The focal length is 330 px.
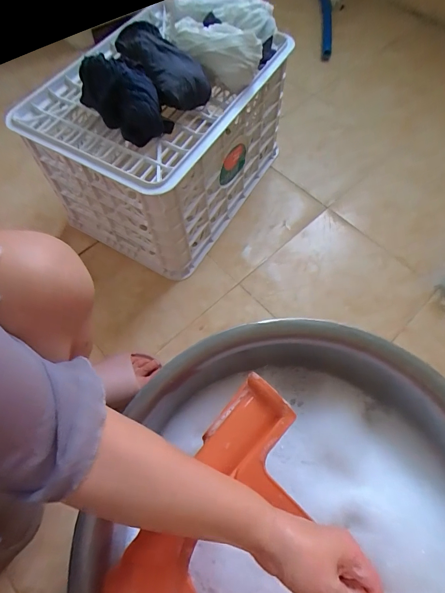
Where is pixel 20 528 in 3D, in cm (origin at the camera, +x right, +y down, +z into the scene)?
(-29.9, 34.3, 48.4)

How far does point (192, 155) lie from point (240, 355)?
325 millimetres

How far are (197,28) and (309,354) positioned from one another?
0.554m

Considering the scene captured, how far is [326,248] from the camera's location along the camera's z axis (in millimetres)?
738

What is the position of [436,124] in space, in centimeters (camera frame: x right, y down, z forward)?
(65.7, -53.0, 100.8)

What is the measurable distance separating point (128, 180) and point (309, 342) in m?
0.364

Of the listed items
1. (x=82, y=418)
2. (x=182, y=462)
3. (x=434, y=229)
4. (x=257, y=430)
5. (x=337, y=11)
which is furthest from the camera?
(x=337, y=11)

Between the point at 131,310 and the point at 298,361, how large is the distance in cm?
32.0

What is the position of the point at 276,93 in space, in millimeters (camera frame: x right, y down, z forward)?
(112, -419, 677)

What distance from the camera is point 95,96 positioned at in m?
0.518

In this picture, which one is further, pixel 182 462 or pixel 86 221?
pixel 86 221

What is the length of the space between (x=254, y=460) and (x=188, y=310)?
36.4cm

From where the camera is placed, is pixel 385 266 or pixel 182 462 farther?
pixel 385 266

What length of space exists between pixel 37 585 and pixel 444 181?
116.3 cm

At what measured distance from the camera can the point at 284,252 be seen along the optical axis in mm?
729

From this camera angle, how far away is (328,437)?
1.749 feet

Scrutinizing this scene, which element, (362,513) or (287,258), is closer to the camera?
(362,513)

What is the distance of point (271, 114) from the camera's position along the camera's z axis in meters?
0.716

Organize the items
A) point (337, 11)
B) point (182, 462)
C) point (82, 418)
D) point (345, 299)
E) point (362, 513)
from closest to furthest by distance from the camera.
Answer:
point (82, 418), point (182, 462), point (362, 513), point (345, 299), point (337, 11)

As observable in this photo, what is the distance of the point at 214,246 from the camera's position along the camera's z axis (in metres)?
0.737

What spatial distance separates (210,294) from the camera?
2.203 ft

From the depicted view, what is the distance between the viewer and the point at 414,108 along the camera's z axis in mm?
971

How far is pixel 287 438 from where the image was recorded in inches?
20.78
